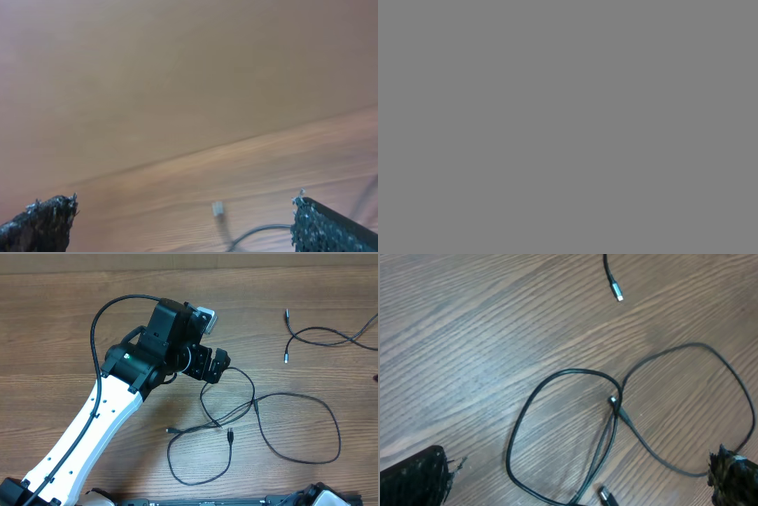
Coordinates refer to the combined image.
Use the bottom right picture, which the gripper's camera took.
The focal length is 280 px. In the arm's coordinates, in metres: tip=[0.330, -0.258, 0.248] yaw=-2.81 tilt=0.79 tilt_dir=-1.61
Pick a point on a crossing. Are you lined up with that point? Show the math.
Crossing: at (615, 406)
Spot straight below the gripper: (509, 446)
Offset right in the image ~ 0.138 m
Offset up in the image ~ 0.054 m
Image right, in the arm's axes = (cos(yaw), sin(yaw)) = (cos(-2.81), sin(-2.81)) = (-0.946, -0.326)
Image up, in the arm's axes = (-sin(yaw), cos(yaw)) = (0.326, -0.946)
Move = offset right * image right + offset up * image up = 0.138 * (-0.946, -0.326) + 0.054 * (0.326, -0.946) = (-0.113, -0.096) m
Target = tip + move = (0.330, -0.258) + (-0.113, -0.096) = (0.217, -0.354) m
Length of the move = sqrt((-0.113)**2 + (-0.096)**2) = 0.148 m
Lined up (within 0.02 m)? 0.148 >= 0.02, so no
